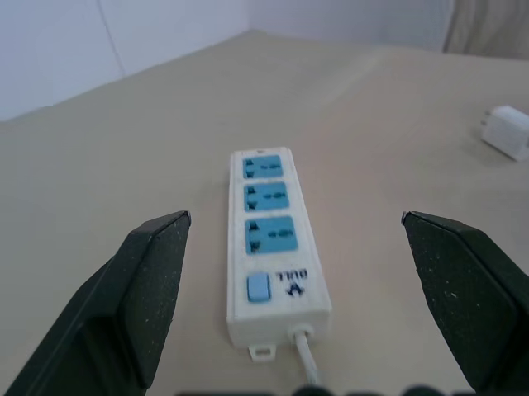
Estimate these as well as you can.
> In a vertically flipped version of this photo, is the white charger on the right or left?
right
> Is this statement true or false: the power strip is larger than the blue switch in real life?
true
> Which vertical line of a 3x3 composition grid lies closer to the white charger: right or left?
right
> Does the blue switch need a bigger clear spot on the shelf than the power strip before the robot sets it down?
no
> Switching sharp focus from the white charger to the power strip, should the focus distance move farther or nearer?
nearer
